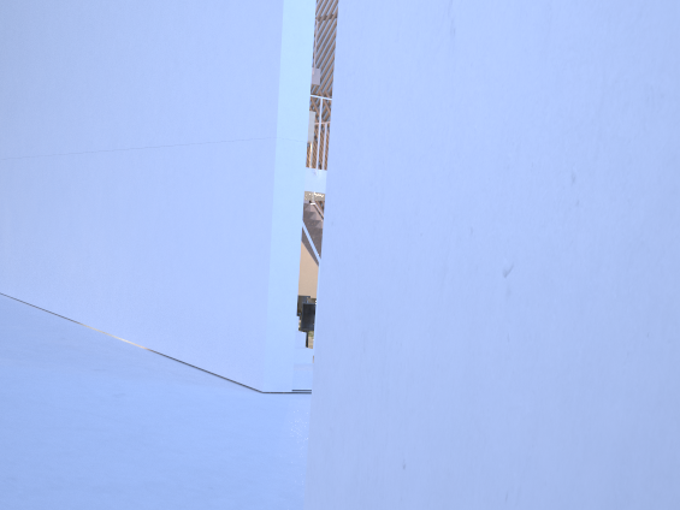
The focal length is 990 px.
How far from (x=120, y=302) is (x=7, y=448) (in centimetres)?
435

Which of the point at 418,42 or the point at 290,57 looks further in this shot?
the point at 290,57

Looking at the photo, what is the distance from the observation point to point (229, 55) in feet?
21.5

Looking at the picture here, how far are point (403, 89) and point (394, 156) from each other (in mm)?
68

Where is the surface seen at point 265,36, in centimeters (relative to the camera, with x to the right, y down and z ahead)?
(-40, -110, 614)

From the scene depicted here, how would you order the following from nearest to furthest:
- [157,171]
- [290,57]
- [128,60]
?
[290,57] < [157,171] < [128,60]

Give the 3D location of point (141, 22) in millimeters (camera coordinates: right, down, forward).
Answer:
(-1359, -1489, 7871)

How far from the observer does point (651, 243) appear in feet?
2.81

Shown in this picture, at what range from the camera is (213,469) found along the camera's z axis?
383cm

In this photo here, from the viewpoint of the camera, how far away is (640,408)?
0.84 meters

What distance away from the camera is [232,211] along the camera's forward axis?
644cm

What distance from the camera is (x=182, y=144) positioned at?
717 cm

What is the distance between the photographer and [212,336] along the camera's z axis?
6652 mm

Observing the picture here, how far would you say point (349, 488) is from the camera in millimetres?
1239

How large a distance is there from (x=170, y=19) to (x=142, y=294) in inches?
71.2

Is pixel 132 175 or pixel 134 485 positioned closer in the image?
pixel 134 485

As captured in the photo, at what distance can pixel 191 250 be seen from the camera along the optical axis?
6.98 metres

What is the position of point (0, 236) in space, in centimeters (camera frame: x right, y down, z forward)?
(-371, -13, 1175)

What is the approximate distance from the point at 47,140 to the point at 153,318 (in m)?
3.08

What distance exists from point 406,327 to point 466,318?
112 mm

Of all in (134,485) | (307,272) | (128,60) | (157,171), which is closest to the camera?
(134,485)

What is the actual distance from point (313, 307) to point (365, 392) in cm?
694

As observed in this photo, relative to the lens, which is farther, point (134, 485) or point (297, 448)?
point (297, 448)
